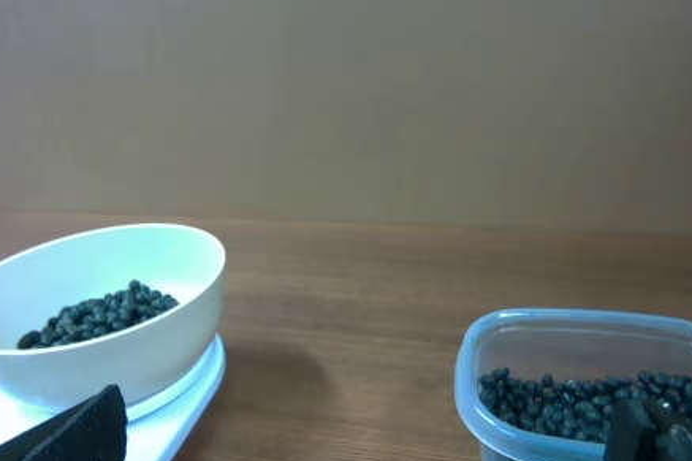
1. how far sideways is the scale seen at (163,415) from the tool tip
Left 0.136 meters
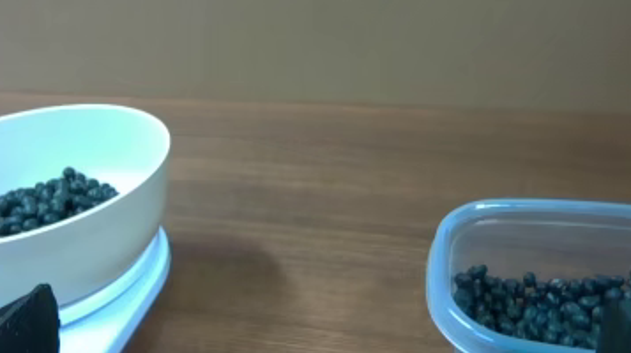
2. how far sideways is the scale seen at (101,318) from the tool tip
Left 0.136 meters
